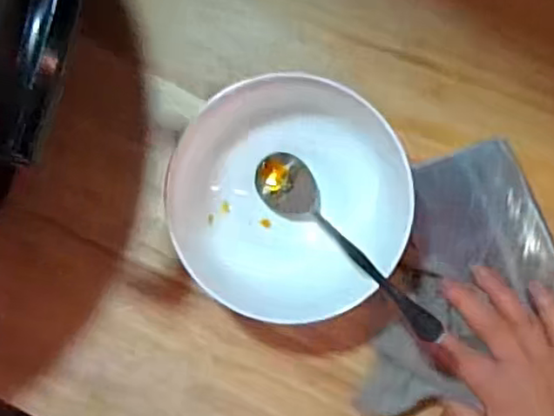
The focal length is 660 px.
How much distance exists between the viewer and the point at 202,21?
0.49 m

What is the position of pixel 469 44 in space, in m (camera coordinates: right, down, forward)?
(0.144, -0.122, 0.492)

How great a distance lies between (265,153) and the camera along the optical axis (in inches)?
18.15

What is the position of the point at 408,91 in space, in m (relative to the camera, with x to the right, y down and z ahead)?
(0.099, -0.088, 0.496)

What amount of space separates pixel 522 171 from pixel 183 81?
0.864ft

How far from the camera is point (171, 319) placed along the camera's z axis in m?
0.50

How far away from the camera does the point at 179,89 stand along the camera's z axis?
0.51m

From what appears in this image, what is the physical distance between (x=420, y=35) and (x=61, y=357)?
368 mm

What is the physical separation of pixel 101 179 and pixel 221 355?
16.1cm

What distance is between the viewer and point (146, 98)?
50.1 centimetres

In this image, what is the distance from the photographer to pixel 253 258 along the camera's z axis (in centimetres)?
47.5

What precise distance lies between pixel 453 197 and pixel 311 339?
0.15m

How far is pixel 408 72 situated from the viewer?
0.50 m

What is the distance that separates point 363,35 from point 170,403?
31.1 centimetres

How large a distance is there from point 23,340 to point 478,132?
0.39 m

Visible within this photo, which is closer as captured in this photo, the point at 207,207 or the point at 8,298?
the point at 207,207

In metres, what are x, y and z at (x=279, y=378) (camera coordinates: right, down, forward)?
(0.002, 0.126, 0.489)

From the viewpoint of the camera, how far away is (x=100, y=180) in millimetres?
496

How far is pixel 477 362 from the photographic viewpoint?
430mm
